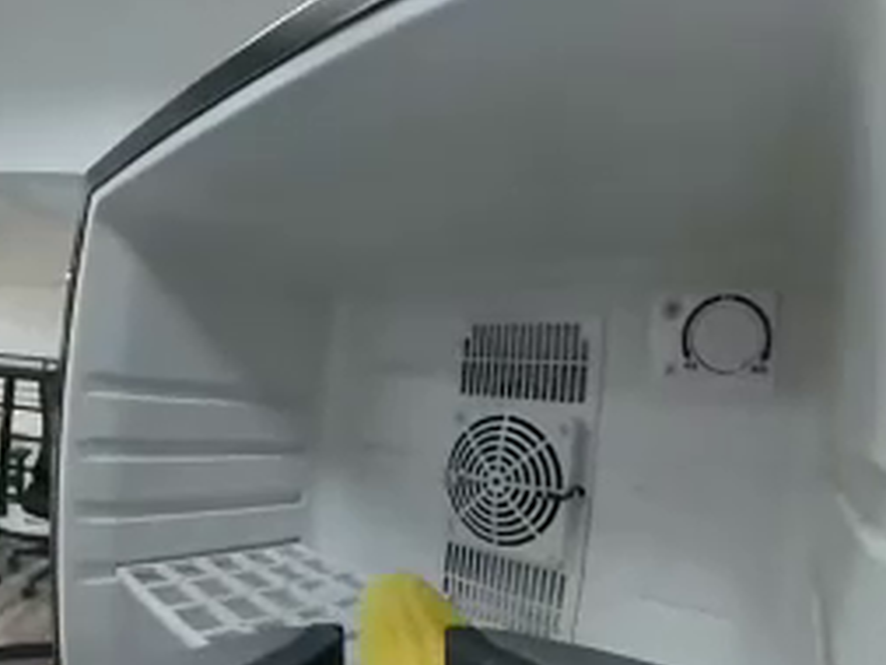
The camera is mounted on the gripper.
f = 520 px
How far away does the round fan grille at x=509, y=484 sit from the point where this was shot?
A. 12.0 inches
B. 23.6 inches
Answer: A
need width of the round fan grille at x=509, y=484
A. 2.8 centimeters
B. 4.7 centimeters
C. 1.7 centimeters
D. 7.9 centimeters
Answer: D
